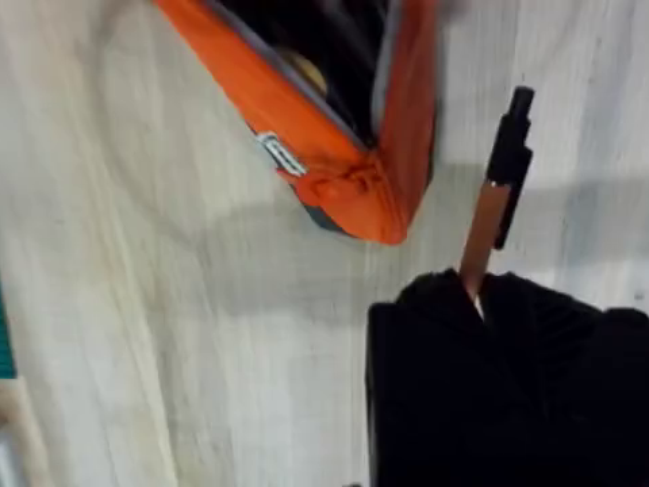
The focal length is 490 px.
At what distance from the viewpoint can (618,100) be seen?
27.8 centimetres

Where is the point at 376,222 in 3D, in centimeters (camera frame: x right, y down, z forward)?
(2.5, -1.0, 23.3)

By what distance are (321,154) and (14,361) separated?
0.920 ft

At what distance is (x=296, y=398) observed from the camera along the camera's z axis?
0.363 m

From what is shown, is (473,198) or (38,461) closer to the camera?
(473,198)

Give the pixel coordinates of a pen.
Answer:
(491, 203)

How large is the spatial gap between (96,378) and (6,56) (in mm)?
211

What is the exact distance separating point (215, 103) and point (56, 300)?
0.170m

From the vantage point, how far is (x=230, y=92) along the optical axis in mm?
221

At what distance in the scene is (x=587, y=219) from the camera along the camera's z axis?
0.307 m

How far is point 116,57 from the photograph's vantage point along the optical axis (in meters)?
0.275

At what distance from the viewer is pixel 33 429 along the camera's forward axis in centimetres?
37.5

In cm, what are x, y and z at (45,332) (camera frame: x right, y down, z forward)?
(-18.6, 5.9, 34.3)

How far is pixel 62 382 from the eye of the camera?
0.359 m

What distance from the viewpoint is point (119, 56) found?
0.902 ft

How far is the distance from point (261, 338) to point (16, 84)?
0.675 feet

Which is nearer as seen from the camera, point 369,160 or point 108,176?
point 369,160

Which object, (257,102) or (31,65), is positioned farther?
(31,65)
